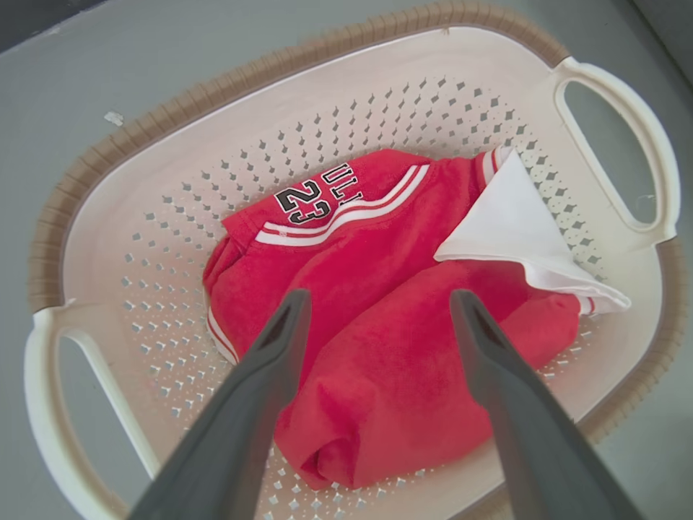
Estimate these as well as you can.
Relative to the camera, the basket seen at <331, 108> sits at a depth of 20.6 centimeters.
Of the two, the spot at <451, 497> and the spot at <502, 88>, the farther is the spot at <502, 88>.
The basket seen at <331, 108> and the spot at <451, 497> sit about 21.5 centimeters from each other.
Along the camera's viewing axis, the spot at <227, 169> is 21.0 centimeters out.
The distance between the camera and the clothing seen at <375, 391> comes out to 19.1 centimeters.
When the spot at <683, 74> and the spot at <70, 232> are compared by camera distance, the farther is the spot at <683, 74>.
